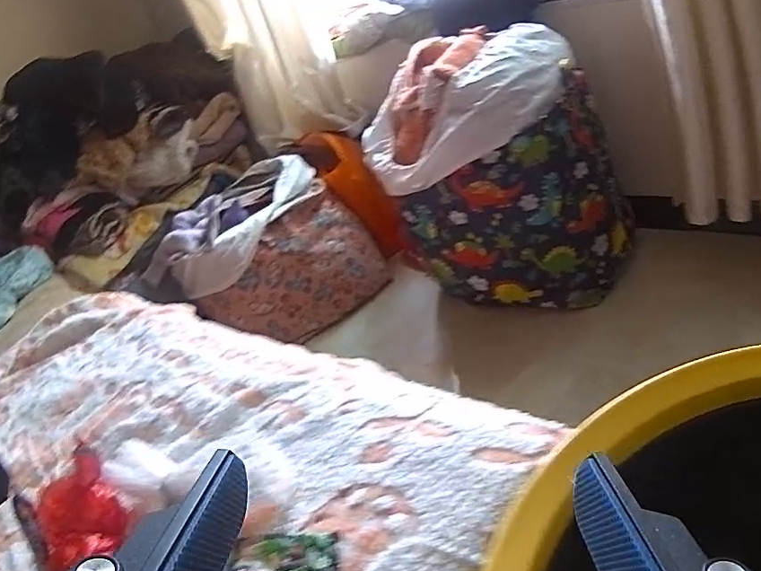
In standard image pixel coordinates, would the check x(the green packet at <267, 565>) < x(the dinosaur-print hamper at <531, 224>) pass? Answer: yes
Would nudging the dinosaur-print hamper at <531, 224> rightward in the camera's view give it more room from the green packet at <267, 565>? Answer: yes
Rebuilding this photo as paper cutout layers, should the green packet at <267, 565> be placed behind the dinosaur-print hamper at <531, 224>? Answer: no
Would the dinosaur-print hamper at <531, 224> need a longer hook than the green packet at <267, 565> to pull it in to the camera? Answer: yes
